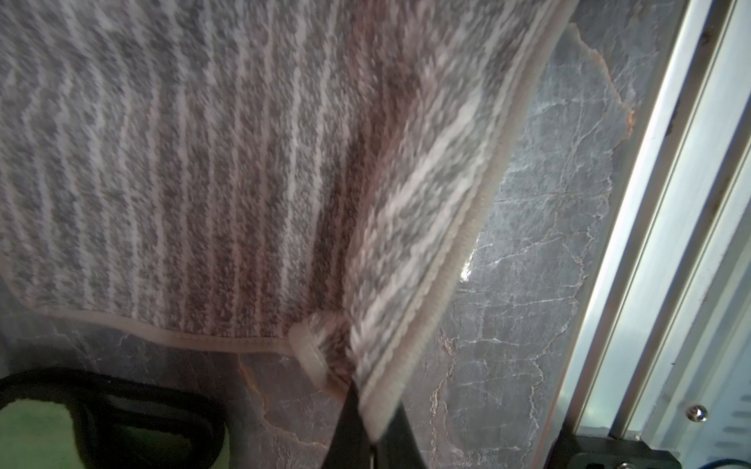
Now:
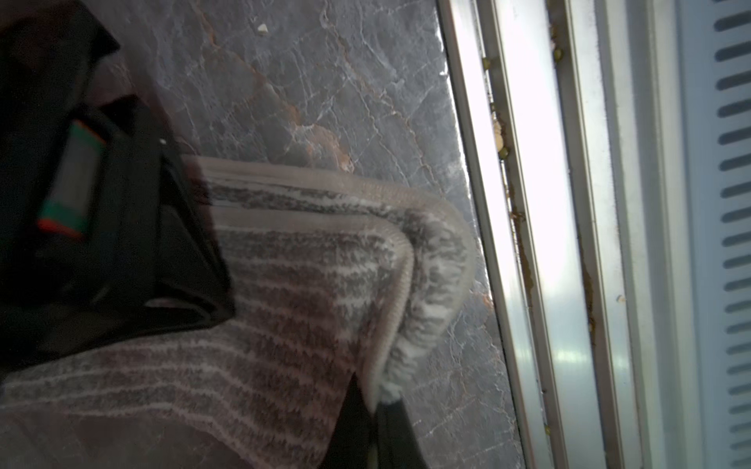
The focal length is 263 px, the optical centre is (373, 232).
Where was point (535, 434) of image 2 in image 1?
[598, 298]
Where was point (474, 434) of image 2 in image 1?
[539, 278]
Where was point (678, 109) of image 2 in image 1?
out of view
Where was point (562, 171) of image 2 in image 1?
out of view
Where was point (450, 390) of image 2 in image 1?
[539, 217]
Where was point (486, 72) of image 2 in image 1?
out of view
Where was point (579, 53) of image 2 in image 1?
out of view
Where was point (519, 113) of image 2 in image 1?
out of view
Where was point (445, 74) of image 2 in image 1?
out of view
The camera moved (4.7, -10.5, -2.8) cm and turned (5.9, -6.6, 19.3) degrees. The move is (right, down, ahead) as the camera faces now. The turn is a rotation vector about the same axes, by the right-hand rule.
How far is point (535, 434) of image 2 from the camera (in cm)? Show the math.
In image 1: (598, 298)
Lens distortion: small, but non-square pixels can throw off triangulation
Depth: about 14.8 cm
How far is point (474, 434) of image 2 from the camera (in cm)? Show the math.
In image 1: (539, 278)
Lens distortion: small, but non-square pixels can throw off triangulation
Depth: about 15.0 cm
